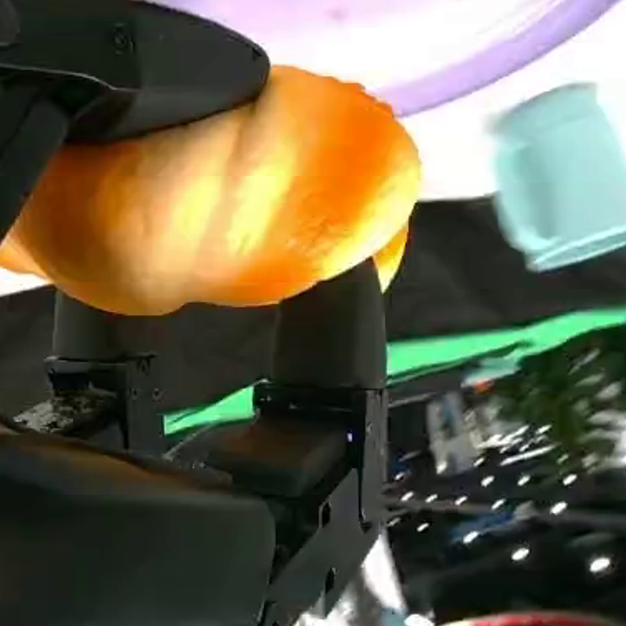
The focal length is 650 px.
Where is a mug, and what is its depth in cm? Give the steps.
Location: (575, 203)
Edge pixels: (497, 213), (623, 150)
Span in pixels = √((623 - 497)² + (213 - 150)²) = 141 px
Physical span ≈ 8.1 cm
Distance from the camera = focal length × physical span / span in pixels = 650 × 8.1 / 141 = 37.3 cm
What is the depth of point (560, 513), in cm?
457.9
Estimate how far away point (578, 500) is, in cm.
457.7
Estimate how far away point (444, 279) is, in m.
0.872
